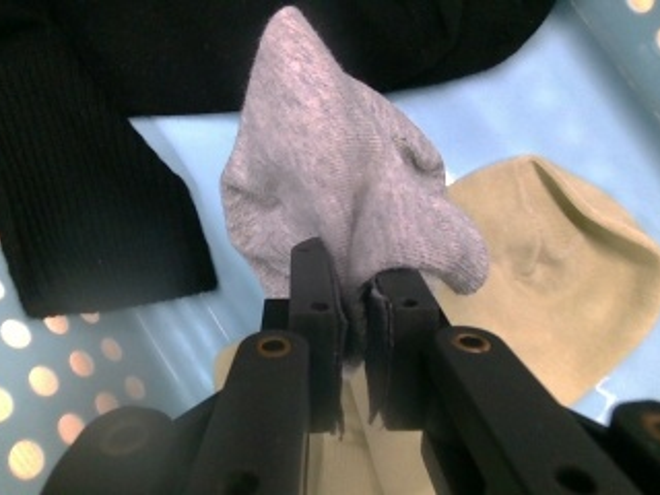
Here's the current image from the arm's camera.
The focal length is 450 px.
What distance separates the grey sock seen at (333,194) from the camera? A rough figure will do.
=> about 100 mm
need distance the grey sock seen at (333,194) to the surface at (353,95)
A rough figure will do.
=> about 25 mm
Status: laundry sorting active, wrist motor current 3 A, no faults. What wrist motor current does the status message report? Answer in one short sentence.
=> The wrist motor current is 3 A.
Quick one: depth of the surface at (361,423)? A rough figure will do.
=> about 147 mm
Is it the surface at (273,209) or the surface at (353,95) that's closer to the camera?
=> the surface at (353,95)
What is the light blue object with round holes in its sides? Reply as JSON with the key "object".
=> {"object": "plastic basket"}
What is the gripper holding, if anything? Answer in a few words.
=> A soft grey knit item, like a sock
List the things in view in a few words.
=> Gripper, grey knit item, black ribbed fabric, beige fabric pieces, blue basket
